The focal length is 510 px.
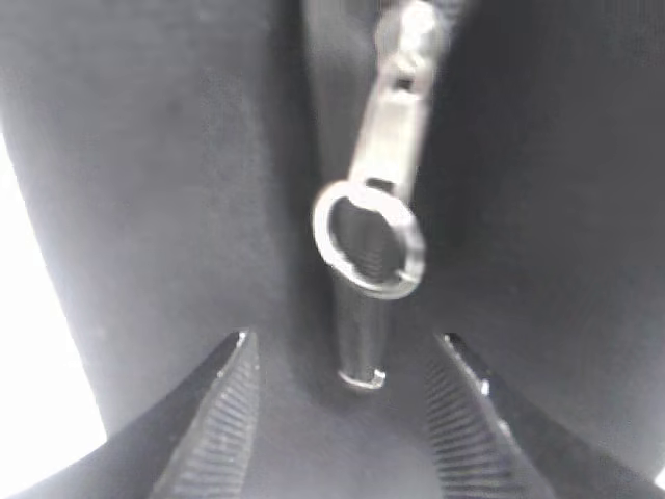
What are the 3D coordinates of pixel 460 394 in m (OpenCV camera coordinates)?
(0.023, 0.029, 0.094)

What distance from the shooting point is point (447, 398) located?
10.2cm

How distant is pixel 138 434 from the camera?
0.076 metres

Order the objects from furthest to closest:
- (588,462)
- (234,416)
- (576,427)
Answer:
(576,427), (234,416), (588,462)

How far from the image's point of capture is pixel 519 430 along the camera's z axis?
3.06 inches

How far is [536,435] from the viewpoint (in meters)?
0.077

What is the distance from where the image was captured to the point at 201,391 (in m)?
0.089

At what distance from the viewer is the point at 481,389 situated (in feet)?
0.295

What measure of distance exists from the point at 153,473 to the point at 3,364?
11.9 centimetres

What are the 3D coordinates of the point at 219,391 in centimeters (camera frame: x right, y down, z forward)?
(-2.0, 2.7, 8.9)

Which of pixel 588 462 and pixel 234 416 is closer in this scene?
pixel 588 462

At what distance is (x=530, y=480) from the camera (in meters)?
0.065

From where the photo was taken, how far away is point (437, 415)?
0.110 m

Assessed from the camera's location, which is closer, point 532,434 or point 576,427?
point 532,434

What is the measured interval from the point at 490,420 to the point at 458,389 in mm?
14

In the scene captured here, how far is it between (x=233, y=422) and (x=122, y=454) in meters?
0.029

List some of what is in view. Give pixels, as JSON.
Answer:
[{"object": "zipper", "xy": [382, 176]}]
